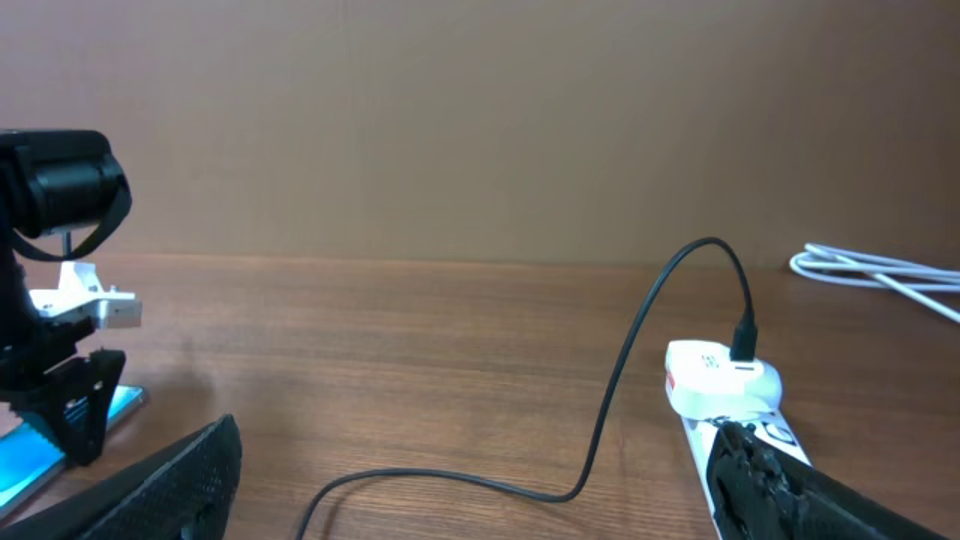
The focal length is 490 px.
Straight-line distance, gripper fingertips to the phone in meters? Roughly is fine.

approx 0.40 m

